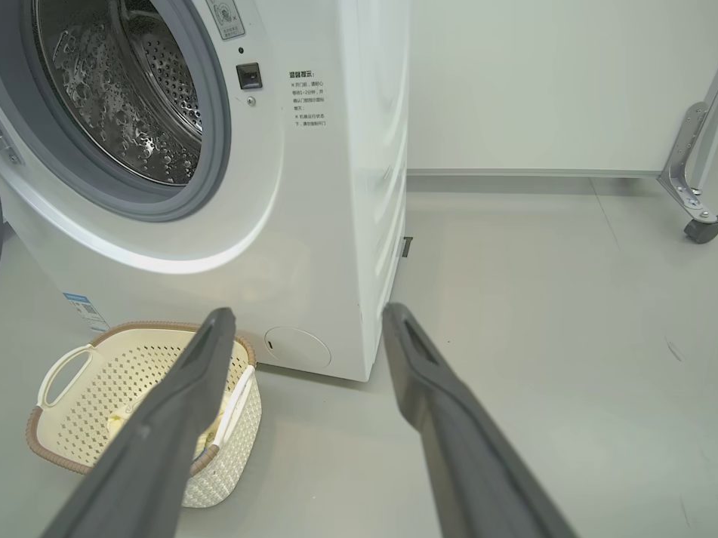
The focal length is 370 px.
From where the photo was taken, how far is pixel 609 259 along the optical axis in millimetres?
815

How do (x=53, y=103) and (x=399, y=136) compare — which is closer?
(x=53, y=103)

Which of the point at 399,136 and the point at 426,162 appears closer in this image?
the point at 399,136

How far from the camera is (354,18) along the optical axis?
30.0cm

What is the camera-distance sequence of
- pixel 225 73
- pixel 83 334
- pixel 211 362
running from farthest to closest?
pixel 83 334
pixel 225 73
pixel 211 362

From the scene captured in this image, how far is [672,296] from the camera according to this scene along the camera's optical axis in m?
0.728

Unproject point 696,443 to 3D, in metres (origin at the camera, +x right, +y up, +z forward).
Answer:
(0.437, -0.227, 0.527)

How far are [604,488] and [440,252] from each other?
0.498 meters

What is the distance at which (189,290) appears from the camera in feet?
1.744

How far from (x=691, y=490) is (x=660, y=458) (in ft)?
0.142

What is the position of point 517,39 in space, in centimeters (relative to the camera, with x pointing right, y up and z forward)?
(31.9, 46.6, 79.7)

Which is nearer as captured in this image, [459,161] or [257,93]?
[257,93]

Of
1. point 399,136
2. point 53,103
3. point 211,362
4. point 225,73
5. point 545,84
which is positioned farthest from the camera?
point 545,84

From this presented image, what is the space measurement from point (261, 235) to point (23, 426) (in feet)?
1.883

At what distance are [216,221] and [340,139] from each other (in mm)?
209

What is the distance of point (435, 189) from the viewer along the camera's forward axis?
107.9 cm

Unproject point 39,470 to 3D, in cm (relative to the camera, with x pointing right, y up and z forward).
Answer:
(-49.0, -31.4, 51.1)

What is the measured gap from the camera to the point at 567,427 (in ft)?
1.806

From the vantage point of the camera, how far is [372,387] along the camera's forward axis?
0.608 metres

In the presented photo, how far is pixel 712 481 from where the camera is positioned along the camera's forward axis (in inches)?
19.26

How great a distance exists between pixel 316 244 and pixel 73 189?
0.359 metres

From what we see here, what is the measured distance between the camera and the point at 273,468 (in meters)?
0.515

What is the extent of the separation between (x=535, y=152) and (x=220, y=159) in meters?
0.802
